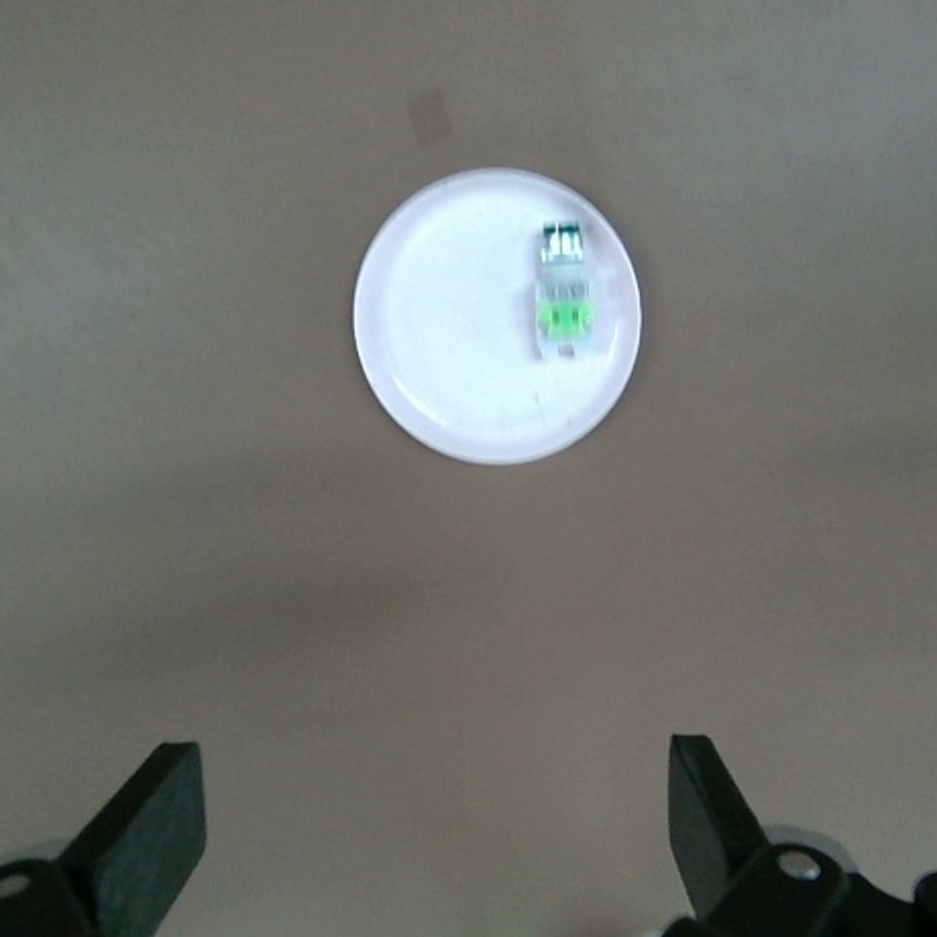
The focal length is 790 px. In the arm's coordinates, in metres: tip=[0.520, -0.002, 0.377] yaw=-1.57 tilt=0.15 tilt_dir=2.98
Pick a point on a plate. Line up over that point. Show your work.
Plate: at (455, 365)
Going straight down, the gripper lands at: (489, 415)
Offset right in the picture ≈ -0.023 m
Offset up in the picture ≈ 0.035 m
Picture right, in the arm's axes = (cos(yaw), sin(yaw)) = (cos(-1.57), sin(-1.57)) = (0.001, -1.000)
Picture up, in the arm's axes = (-sin(yaw), cos(yaw)) = (1.000, 0.001)
Move = offset right × picture right + offset up × picture up = -0.023 × (0.001, -1.000) + 0.035 × (1.000, 0.001) = (0.035, 0.023) m
Goal = tip + move = (0.520, -0.002) + (0.035, 0.023) = (0.555, 0.021) m
Length of the move = √(0.035² + 0.023²) = 0.042 m
Lined up already (within 0.02 m)? 0.042 ≥ 0.02, so no
